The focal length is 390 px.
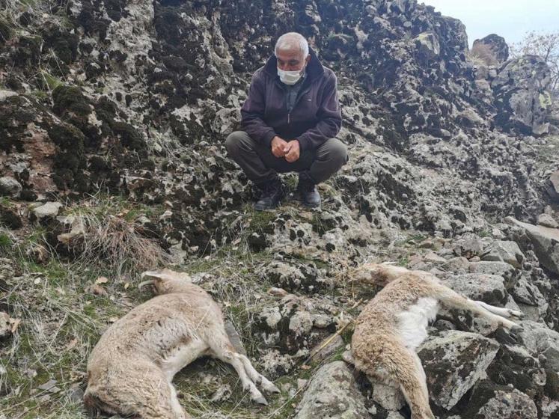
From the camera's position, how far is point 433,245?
5623mm

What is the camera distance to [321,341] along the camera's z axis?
363 centimetres

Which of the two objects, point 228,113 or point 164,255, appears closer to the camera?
point 164,255

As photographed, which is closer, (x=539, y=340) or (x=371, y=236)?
(x=539, y=340)

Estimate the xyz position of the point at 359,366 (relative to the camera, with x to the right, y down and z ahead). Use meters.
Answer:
(0.62, 1.22, 3.01)

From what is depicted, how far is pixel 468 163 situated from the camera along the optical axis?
7.96 metres

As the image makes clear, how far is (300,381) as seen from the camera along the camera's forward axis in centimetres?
327

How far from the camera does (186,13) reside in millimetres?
7218

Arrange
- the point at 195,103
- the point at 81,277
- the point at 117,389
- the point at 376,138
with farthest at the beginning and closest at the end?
the point at 376,138 > the point at 195,103 > the point at 81,277 > the point at 117,389

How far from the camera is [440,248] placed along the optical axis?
5.57 metres

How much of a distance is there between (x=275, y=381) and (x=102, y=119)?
13.0 ft

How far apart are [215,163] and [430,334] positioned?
3.78 m

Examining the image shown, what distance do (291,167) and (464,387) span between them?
3.46 m

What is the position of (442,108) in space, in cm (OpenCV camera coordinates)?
(366, -226, 868)

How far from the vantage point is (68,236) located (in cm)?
413

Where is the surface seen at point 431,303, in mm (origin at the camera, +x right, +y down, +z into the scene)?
(1419, 877, 3620)

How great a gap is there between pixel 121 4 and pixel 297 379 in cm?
647

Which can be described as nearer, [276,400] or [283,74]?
[276,400]

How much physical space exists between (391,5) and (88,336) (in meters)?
10.2

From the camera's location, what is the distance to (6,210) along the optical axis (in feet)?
13.2

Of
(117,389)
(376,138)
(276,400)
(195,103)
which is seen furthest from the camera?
(376,138)

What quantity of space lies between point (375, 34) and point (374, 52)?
511 millimetres

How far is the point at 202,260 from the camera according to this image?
15.4 ft
